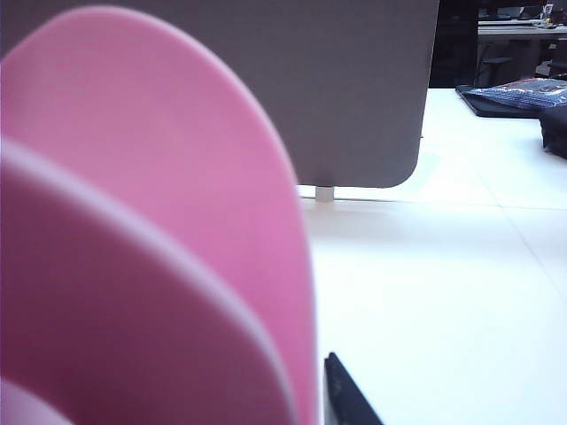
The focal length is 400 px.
The spot at (354, 363) and the spot at (396, 283) differ in depth, and the closer of them is the spot at (354, 363).
The spot at (480, 179) has a depth from the camera of 21.1 inches.
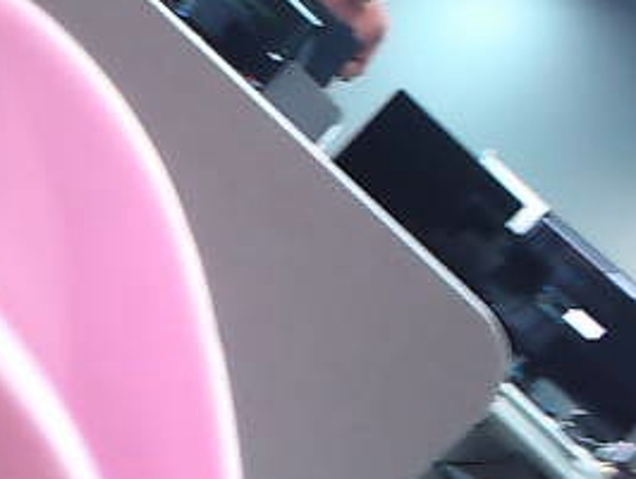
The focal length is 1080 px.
The spot at (570, 358) and the spot at (142, 13) differ in depth, and the closer of them is the spot at (142, 13).
The spot at (632, 350) has a depth from the camera of 150.0 inches.
